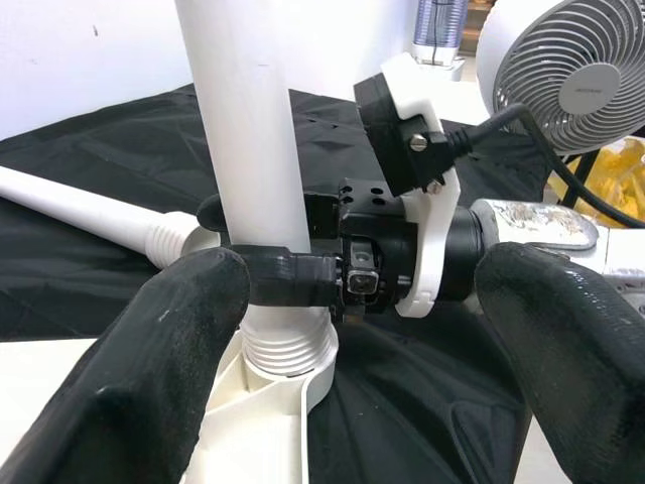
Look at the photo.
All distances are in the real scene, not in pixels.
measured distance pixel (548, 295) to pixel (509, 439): 6.3 in.
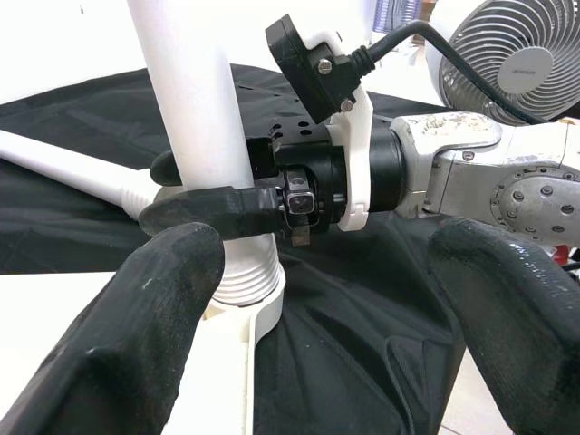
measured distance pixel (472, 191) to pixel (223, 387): 6.0 in.
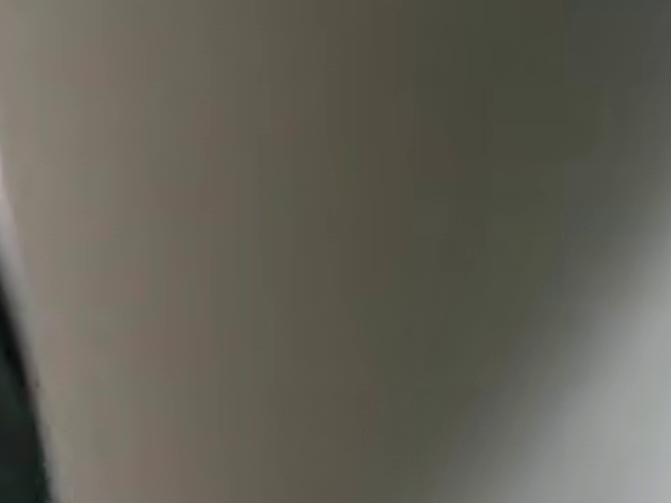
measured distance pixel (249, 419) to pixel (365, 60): 0.8 in.
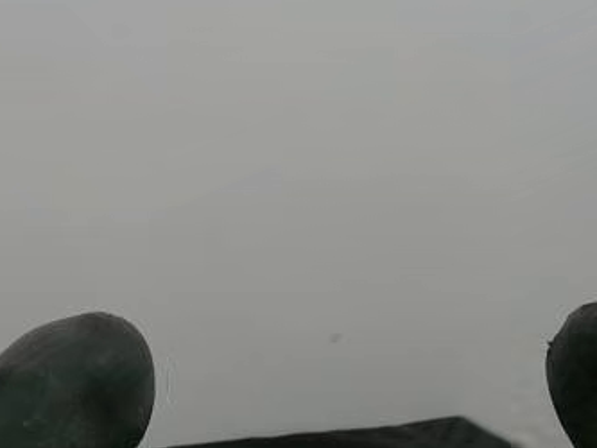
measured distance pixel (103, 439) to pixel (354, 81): 18.9 in.
